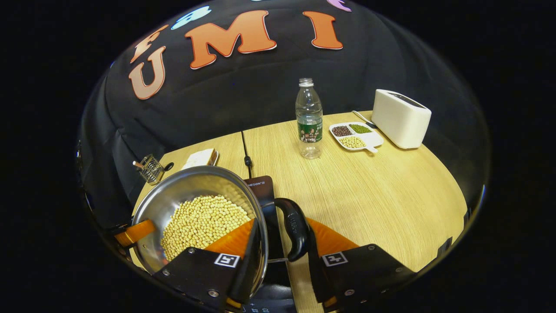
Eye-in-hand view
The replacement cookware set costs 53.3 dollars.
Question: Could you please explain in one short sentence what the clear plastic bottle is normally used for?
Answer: It is normally used for holding water or another drink.

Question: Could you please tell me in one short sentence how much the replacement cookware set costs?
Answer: The replacement cookware set costs 53.3 dollars.

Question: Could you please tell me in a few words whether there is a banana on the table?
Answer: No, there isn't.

Question: Distance to the surface at x=171, y=139 exceeds distance to the wooden table at x=369, y=191 by how much in mm?
Answer: By about 327 mm.

Question: depth of the point at x=174, y=195
[mm]
Answer: I'd estimate 205 mm.

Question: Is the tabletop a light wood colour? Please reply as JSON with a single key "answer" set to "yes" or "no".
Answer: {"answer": "yes"}

Question: Estimate the distance that separates the surface at x=189, y=214 and the cooktop at x=262, y=187. [mm]
Answer: Roughly 154 mm.

